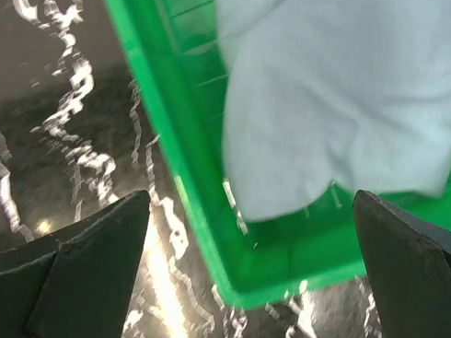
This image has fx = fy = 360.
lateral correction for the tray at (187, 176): left
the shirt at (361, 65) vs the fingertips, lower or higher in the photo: higher
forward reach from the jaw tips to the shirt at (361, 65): 0.11 meters
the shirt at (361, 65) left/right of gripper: right
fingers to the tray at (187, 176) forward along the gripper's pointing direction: 0.06 meters
